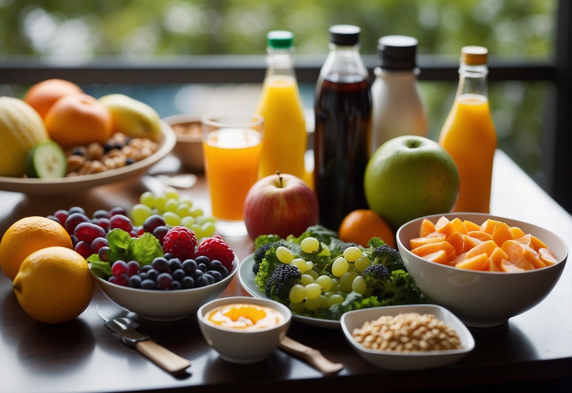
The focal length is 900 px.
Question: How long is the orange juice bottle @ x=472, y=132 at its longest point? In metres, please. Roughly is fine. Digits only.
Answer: 0.19

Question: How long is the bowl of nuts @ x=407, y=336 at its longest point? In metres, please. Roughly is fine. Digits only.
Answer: 0.11

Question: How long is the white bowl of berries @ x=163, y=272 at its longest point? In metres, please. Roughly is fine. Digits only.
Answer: 0.14

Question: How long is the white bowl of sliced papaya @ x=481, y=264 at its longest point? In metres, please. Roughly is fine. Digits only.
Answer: 0.15

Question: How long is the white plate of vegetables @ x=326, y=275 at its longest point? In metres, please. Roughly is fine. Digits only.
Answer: 0.17

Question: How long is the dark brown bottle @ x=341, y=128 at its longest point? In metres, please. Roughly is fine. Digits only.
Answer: 0.24

